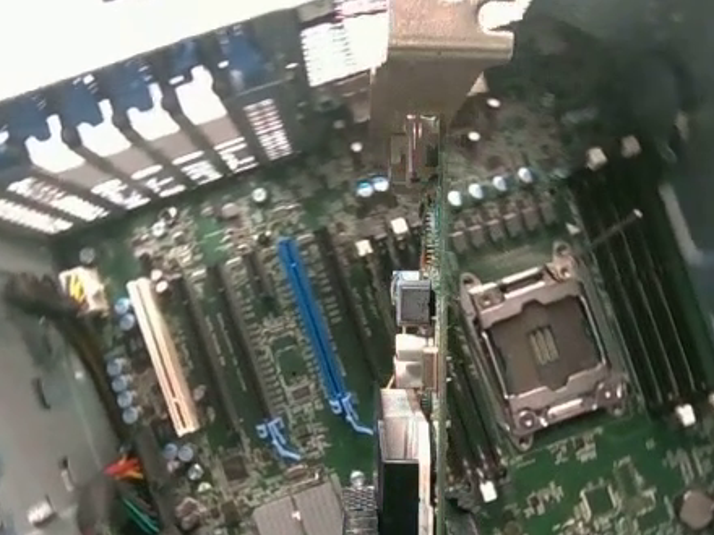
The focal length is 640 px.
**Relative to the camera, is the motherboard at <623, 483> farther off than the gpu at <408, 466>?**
yes

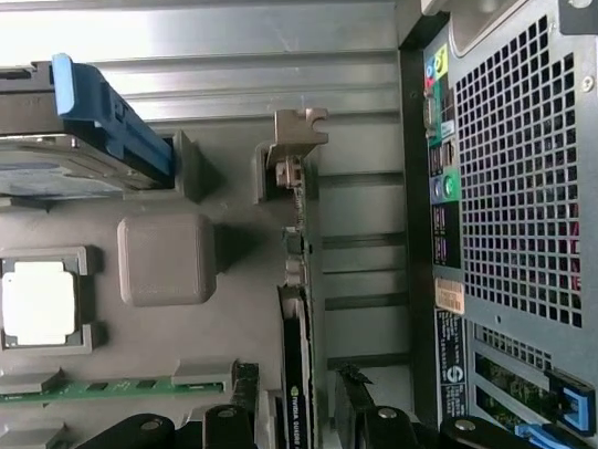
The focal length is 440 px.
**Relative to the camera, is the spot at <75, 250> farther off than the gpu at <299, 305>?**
yes

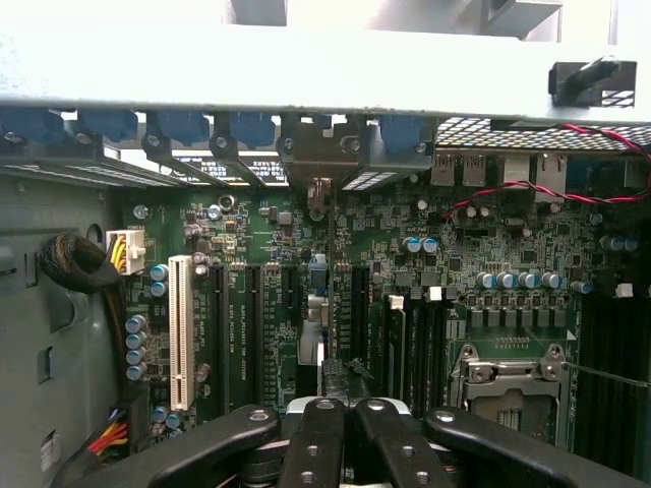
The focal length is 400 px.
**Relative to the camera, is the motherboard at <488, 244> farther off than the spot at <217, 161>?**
yes

